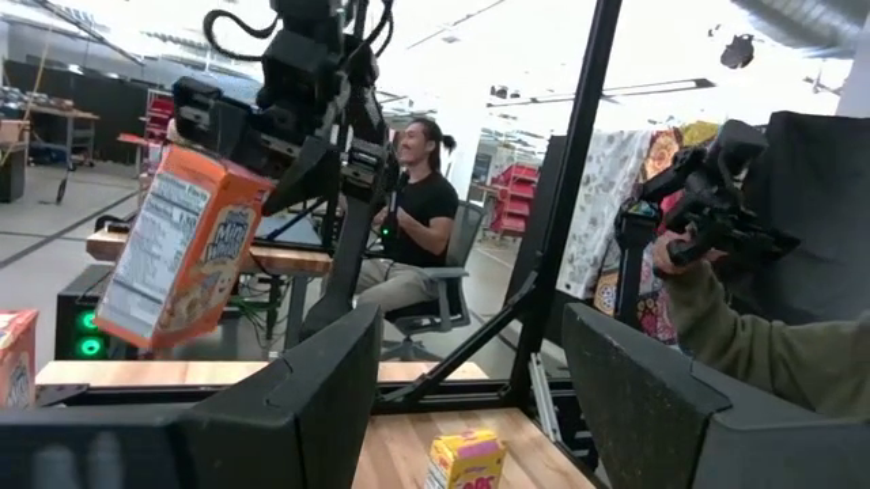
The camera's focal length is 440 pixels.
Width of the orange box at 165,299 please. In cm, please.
Width-wise, the orange box at 165,299 comes in at 7.2 centimetres.
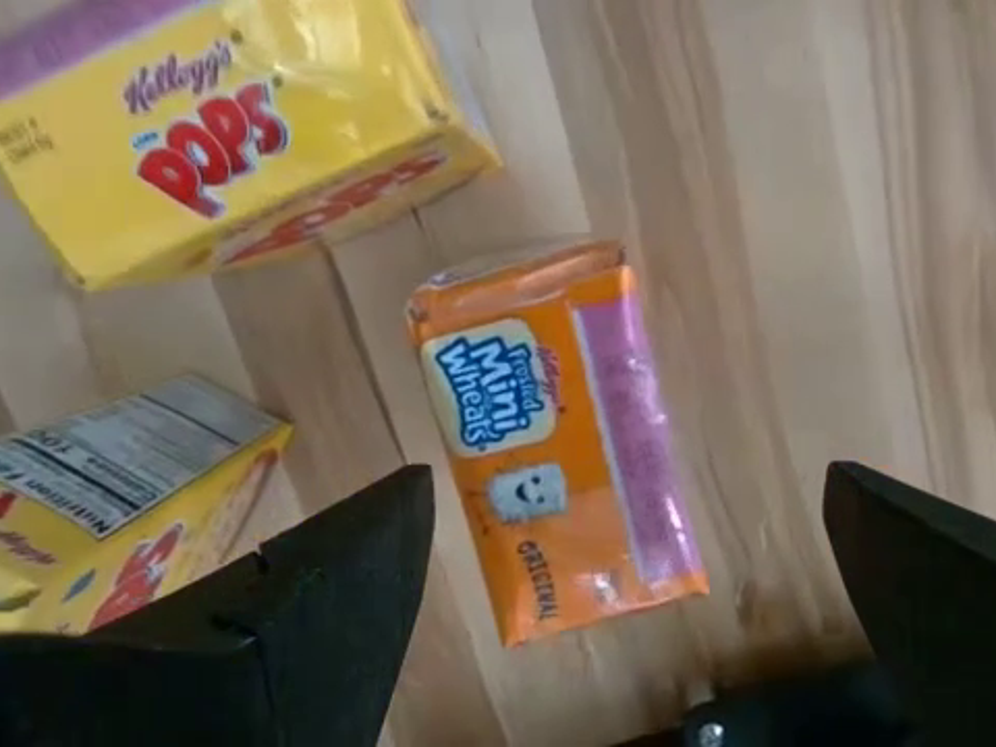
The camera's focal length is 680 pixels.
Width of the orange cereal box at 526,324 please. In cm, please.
Width-wise, the orange cereal box at 526,324 comes in at 3.9 centimetres.
